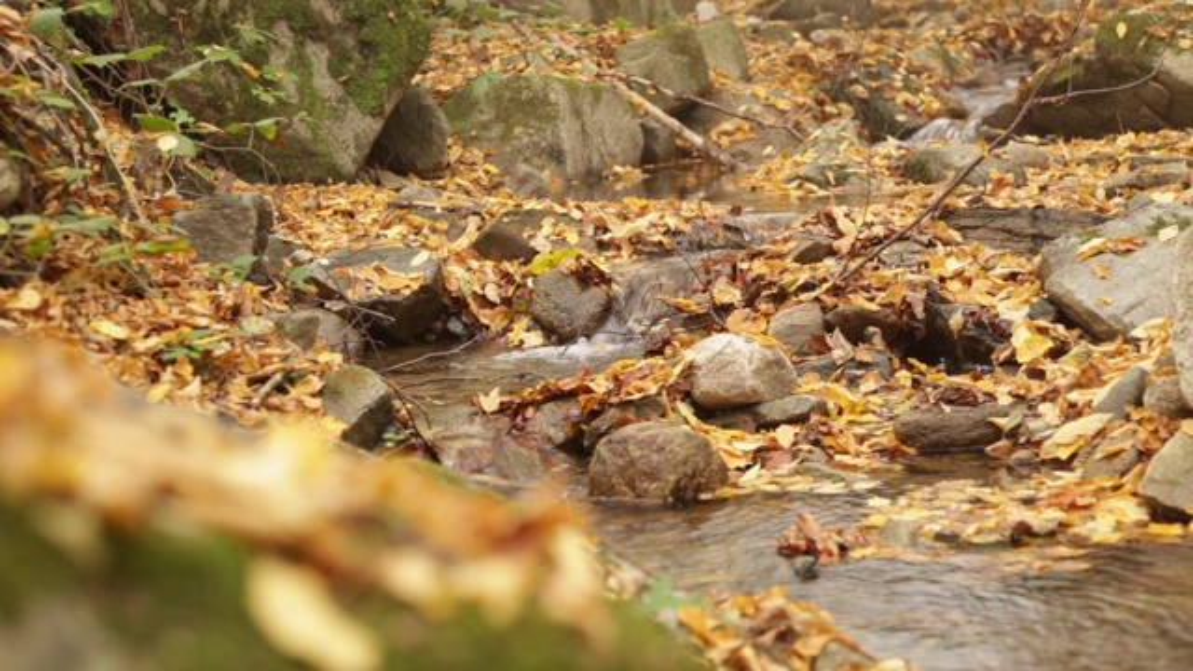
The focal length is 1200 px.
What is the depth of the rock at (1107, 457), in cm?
485.0
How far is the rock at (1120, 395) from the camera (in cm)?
520.7
